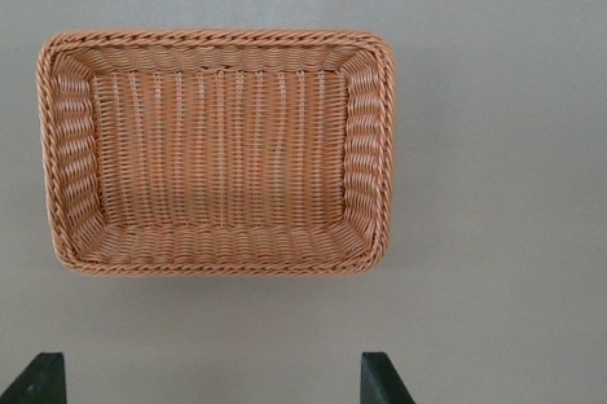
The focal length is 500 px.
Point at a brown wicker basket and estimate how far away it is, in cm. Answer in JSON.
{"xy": [209, 152], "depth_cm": 54.6}
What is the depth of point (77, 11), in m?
0.521
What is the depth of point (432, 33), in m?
0.529
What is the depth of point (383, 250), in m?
0.507
